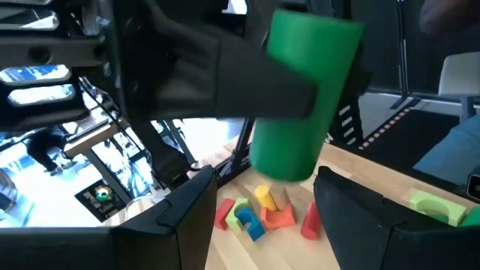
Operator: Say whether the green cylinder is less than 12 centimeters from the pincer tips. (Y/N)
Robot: Y.
